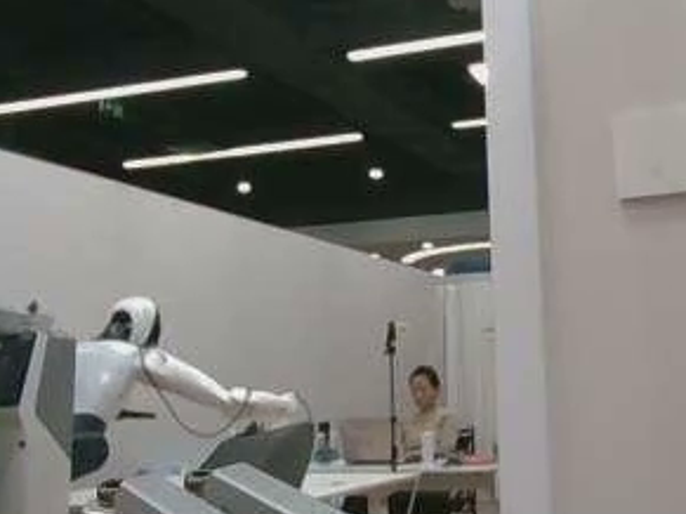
Measured in 3D, the distance from the surface at <67, 180> to the surface at <505, 100> is 13.3 feet.
The additional distance from the camera to the surface at <319, 397>, beyond the surface at <67, 180>, is 4.6 feet.
The surface at <505, 100> has a depth from the camera of 3.2 feet.
From the viewpoint of this photo, the surface at <163, 149> is 25.9 feet away.
